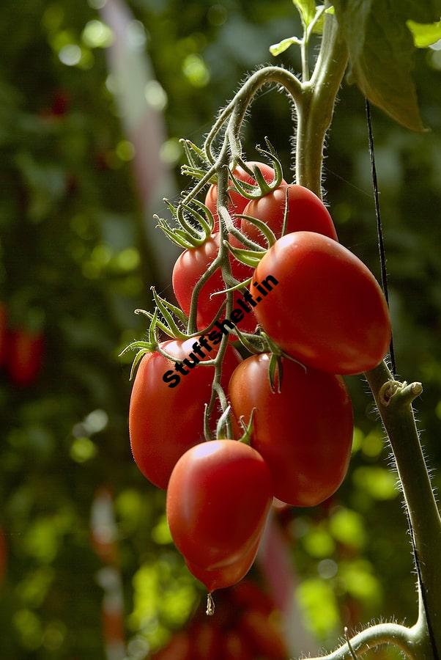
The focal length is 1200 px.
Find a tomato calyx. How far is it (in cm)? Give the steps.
Location: (187, 226)
Edges: (154, 218), (213, 226)
Span in the image = √((213 - 154)² + (226 - 218)²) = 60 px
Real span ≈ 2.8 cm
Distance = focal length × real span / span in the image = 1200 × 2.8 / 60 = 56.0 cm
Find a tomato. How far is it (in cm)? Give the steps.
Location: (170, 406)
Edges: (145, 475), (196, 337)
Span in the image = √((196 - 145)² + (475 - 337)²) = 147 px
Real span ≈ 6.8 cm
Distance = focal length × real span / span in the image = 1200 × 6.8 / 147 = 55.5 cm
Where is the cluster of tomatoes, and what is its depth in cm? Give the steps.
Location: (282, 415)
Edges: (200, 579), (317, 198)
Span in the image = √((317 - 200)² + (579 - 198)²) = 399 px
Real span ≈ 17.1 cm
Distance = focal length × real span / span in the image = 1200 × 17.1 / 399 = 51.4 cm
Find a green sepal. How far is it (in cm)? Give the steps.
Location: (247, 429)
Edges: (244, 444), (253, 408)
Span in the image = √((253 - 244)² + (444 - 408)²) = 37 px
Real span ≈ 1.6 cm
Distance = focal length × real span / span in the image = 1200 × 1.6 / 37 = 51.9 cm
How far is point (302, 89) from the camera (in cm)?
58.3
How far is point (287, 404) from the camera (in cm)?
52.0
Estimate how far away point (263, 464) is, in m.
0.513
